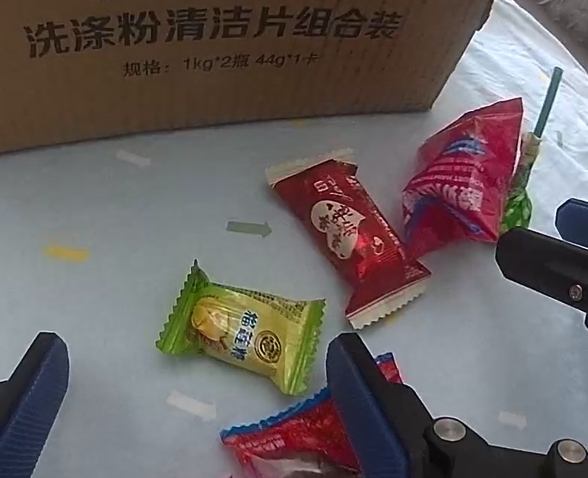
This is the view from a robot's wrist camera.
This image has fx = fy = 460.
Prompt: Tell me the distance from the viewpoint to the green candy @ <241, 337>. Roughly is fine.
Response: 5in.

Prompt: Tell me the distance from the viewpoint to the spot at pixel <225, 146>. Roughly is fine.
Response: 7in.

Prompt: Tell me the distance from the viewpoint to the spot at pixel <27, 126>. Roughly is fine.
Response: 6in.

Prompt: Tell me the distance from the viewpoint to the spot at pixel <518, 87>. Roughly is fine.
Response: 10in.

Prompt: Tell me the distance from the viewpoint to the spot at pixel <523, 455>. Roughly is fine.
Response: 3in.

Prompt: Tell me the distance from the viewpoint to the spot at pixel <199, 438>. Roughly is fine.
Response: 5in.

